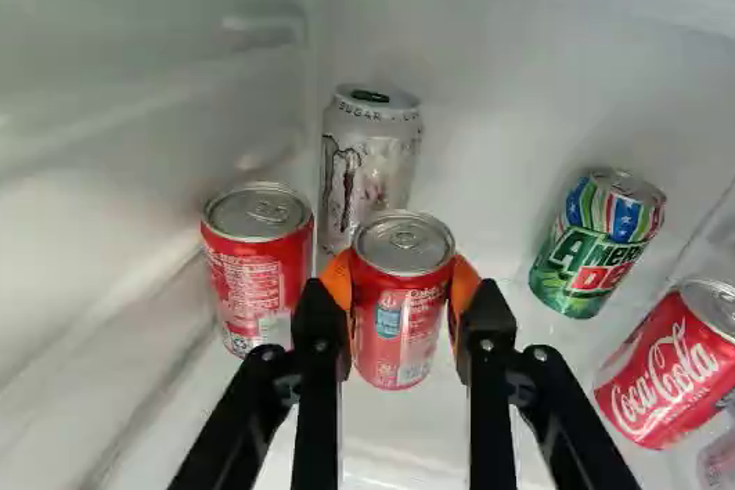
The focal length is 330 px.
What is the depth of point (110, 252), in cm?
13.5
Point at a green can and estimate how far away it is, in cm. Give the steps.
Pixel: (598, 240)
Opposite edges: (549, 306), (636, 176)
Apparent size = √((636 - 549)² + (306 - 176)²) = 156 px
Actual size ≈ 12.5 cm
Distance from the camera = focal length × actual size / apparent size = 330 × 12.5 / 156 = 26.4 cm
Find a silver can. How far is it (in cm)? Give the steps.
Pixel: (370, 164)
Opposite edges: (321, 169), (412, 173)
Apparent size = √((412 - 321)² + (173 - 169)²) = 91 px
Actual size ≈ 5.9 cm
Distance from the camera = focal length × actual size / apparent size = 330 × 5.9 / 91 = 21.4 cm
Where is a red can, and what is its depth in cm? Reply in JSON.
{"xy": [402, 310], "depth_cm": 12.8}
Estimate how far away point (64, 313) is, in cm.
12.1
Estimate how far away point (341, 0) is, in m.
0.248
